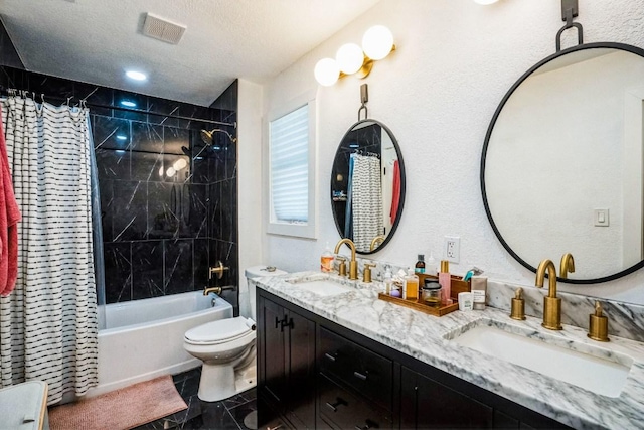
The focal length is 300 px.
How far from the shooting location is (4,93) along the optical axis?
1984 mm

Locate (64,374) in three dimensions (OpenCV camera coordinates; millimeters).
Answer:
(-1769, 1094, 2080)

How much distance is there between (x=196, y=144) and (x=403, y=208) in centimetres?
265

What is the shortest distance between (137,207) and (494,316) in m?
3.18

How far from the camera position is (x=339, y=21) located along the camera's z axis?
190cm

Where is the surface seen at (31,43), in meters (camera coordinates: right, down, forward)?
(-2.04, -1.20, 2.12)

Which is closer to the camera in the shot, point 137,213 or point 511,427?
point 511,427

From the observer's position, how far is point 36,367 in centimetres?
192

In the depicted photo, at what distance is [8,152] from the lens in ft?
6.05

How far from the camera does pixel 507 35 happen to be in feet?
3.96

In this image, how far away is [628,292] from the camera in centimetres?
94

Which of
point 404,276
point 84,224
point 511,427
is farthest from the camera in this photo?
point 84,224

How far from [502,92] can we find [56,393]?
308 centimetres

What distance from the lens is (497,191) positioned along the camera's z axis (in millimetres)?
1229

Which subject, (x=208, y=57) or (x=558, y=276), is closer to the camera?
(x=558, y=276)

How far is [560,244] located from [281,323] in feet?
4.05

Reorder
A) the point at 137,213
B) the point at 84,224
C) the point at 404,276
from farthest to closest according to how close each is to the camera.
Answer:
the point at 137,213
the point at 84,224
the point at 404,276

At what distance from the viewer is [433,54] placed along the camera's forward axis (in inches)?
57.6

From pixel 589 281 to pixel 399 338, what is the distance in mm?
657

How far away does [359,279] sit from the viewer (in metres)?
1.76

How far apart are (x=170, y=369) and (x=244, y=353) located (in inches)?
25.8

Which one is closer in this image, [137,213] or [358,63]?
[358,63]

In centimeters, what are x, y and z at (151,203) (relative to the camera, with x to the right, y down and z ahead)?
(-176, -11, 312)
